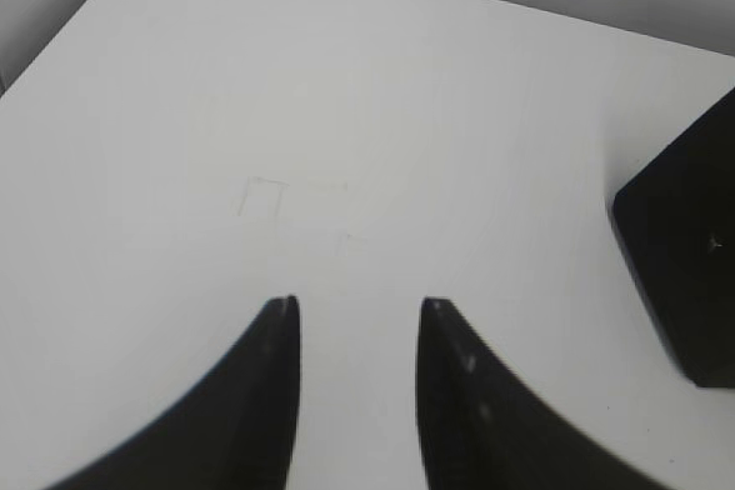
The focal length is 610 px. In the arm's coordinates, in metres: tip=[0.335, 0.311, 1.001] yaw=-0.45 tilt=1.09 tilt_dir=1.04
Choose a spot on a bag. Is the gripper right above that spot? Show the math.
Bag: pixel (691, 259)
Going straight down, the gripper lands: below the image
Gap right in the image ≈ 0.231 m
Gap up in the image ≈ 0.157 m
Image right, in the arm's axes = (cos(yaw), sin(yaw)) = (cos(-0.45), sin(-0.45)) = (0.900, -0.435)
Image up, in the arm's axes = (-sin(yaw), cos(yaw)) = (0.435, 0.900)
Move = gap right * image right + gap up * image up = 0.231 * (0.900, -0.435) + 0.157 * (0.435, 0.900) = (0.276, 0.041) m
Target = tip + move = (0.335, 0.311) + (0.276, 0.041) = (0.611, 0.352) m
Distance to move = sqrt(0.276^2 + 0.041^2) = 0.279 m
Lined up (within 0.02 m)? 0.279 >= 0.02, so no
